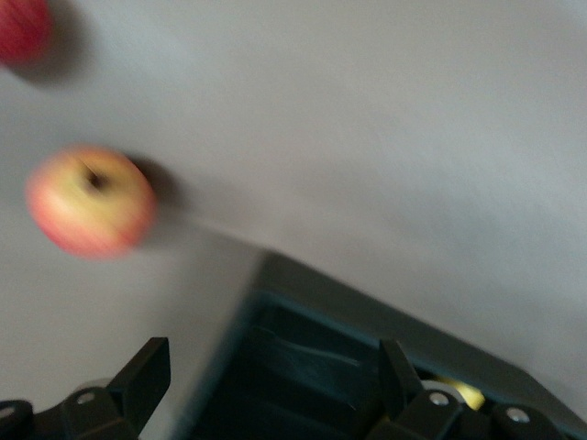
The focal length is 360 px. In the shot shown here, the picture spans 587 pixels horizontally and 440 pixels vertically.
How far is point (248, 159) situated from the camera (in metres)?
0.289

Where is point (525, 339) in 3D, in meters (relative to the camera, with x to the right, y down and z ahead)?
(0.225, 0.114, 0.347)

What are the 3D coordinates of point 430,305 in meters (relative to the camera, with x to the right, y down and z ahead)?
(0.126, 0.077, 0.332)

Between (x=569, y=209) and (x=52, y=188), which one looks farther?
(x=569, y=209)

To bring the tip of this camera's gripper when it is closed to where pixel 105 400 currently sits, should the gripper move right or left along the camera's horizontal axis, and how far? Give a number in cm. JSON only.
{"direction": "left", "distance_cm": 4.6}

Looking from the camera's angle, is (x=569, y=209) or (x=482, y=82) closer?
(x=482, y=82)

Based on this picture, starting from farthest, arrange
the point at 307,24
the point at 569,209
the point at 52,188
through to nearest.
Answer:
the point at 569,209, the point at 307,24, the point at 52,188

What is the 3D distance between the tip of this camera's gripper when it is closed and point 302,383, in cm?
21.1

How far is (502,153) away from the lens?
295 mm

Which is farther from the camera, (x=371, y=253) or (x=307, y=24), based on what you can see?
(x=371, y=253)

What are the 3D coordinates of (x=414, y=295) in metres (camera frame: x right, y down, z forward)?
(0.109, 0.066, 0.329)

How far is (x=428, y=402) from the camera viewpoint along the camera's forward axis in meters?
0.103

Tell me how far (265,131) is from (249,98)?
0.028 m

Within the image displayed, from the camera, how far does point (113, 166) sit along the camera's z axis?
9.25 inches

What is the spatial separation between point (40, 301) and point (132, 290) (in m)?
0.084

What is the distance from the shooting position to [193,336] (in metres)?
0.333

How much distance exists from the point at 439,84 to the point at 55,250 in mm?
349

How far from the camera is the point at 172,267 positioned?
313mm

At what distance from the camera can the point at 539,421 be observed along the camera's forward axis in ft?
0.309

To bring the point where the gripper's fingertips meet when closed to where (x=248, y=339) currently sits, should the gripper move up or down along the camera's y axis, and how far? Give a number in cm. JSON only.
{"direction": "down", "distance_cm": 4.7}

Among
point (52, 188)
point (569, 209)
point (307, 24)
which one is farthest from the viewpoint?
point (569, 209)

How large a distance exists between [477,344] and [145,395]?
0.323 metres

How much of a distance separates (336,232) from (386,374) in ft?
0.586

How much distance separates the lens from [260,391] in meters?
0.352

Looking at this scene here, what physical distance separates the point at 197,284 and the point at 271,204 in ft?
0.325

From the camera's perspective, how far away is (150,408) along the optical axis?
0.133 metres

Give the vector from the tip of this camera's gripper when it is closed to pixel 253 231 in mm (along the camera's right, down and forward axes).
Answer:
(-27, -56, 142)
